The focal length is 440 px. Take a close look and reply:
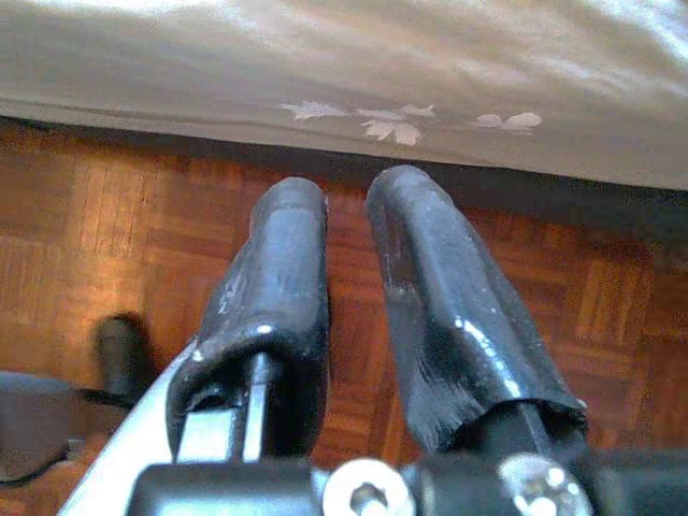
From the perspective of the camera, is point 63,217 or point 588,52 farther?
point 63,217

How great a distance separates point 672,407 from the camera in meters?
0.718

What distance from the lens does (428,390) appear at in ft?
0.218

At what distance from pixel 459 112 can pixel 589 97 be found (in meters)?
0.073

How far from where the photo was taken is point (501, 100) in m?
0.256

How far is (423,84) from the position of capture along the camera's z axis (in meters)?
0.253

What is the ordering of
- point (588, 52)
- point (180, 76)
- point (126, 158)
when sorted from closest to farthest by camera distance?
point (588, 52)
point (180, 76)
point (126, 158)

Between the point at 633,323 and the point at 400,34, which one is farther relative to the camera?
the point at 633,323

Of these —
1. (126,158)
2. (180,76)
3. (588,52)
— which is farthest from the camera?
(126,158)

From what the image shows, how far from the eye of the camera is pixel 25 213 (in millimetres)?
680

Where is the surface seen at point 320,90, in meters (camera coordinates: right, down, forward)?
(-0.013, -0.103, 0.271)

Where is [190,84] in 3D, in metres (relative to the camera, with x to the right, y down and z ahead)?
(-0.098, -0.111, 0.278)

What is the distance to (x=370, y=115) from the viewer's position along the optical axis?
12.23 inches

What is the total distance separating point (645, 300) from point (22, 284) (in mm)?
1016

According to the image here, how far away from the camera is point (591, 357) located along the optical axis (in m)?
0.714

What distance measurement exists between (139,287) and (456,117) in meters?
0.583

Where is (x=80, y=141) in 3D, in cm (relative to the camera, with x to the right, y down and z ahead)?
(-40.6, -17.7, 66.7)

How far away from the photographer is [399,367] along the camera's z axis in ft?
0.245

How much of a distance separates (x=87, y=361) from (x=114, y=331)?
0.314 ft

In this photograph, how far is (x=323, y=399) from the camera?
69mm

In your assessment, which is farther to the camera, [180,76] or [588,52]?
[180,76]

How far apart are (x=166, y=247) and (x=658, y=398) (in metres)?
0.849

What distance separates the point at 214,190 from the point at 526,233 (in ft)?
1.644
